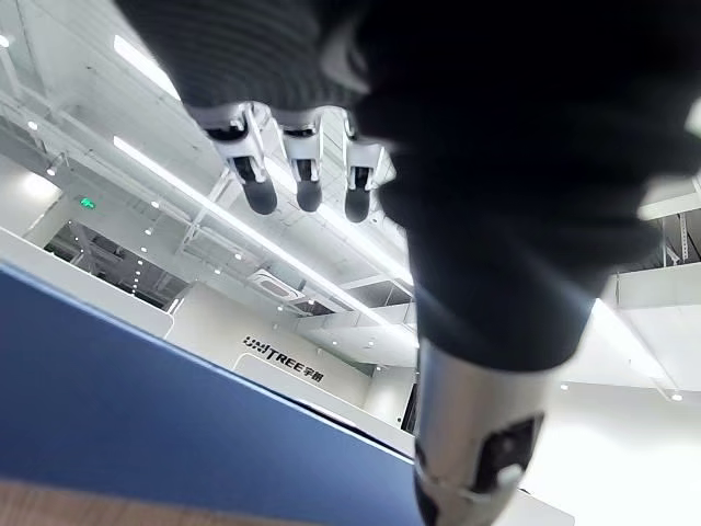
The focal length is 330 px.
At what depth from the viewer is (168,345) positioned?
6.2 centimetres

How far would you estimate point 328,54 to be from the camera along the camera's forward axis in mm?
52

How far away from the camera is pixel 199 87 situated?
0.224 feet

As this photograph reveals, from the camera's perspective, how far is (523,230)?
0.051 m

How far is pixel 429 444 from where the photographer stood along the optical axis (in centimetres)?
7.7

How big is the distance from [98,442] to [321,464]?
58mm

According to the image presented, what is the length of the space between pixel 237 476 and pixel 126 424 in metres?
0.027

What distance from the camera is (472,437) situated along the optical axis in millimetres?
72

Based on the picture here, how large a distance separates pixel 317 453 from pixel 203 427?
0.036m

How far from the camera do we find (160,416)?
0.199ft

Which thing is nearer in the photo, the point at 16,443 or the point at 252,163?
the point at 16,443

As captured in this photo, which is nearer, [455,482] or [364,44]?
[364,44]

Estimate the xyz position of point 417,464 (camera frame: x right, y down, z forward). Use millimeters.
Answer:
(15, 48, 83)

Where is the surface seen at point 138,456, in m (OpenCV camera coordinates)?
(-0.041, 0.034, 0.062)

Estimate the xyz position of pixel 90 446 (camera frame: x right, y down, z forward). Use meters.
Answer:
(-0.045, 0.029, 0.055)

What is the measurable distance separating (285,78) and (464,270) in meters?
0.046

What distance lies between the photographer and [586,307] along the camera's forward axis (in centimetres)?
6.1

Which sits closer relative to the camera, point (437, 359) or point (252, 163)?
point (437, 359)

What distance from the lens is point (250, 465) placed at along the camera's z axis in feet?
0.250

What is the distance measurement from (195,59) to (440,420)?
0.086 meters

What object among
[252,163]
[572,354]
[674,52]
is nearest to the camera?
[674,52]

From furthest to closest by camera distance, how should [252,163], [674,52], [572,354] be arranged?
[252,163] > [572,354] > [674,52]
